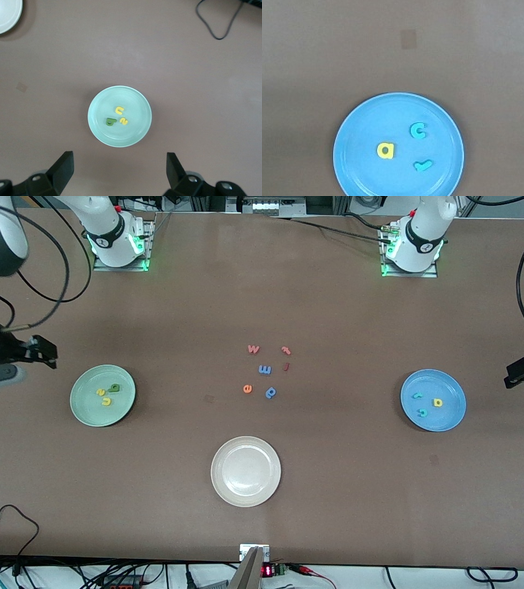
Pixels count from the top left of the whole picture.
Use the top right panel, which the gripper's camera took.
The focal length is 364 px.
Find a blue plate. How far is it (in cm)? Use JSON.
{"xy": [381, 188], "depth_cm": 56.8}
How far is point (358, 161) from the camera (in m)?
0.565
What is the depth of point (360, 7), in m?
0.556
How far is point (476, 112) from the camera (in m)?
0.570
